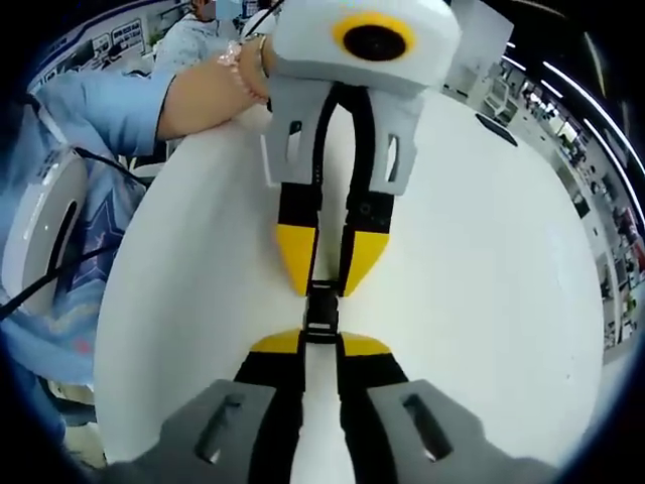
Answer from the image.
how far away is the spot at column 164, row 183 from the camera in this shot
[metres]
~0.171 metres
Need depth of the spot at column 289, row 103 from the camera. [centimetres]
~8.6 centimetres
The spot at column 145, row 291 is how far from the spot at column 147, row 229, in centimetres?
~5.9 centimetres
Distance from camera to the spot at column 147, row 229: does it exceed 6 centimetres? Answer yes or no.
yes
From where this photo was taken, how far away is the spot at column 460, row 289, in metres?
~0.149 metres
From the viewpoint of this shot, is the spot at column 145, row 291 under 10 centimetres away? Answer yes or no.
no
